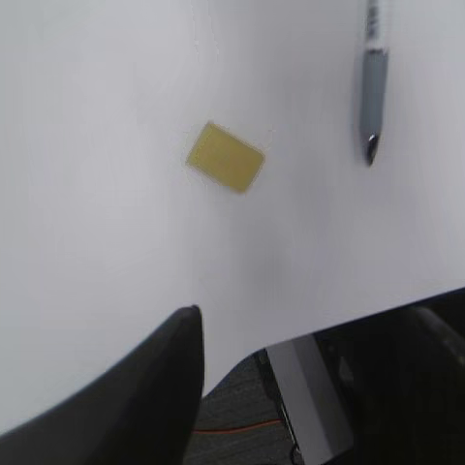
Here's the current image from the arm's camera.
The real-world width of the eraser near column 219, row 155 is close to 2 cm.
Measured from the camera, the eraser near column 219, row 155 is 22 cm away.
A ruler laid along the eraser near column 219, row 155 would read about 3 cm.
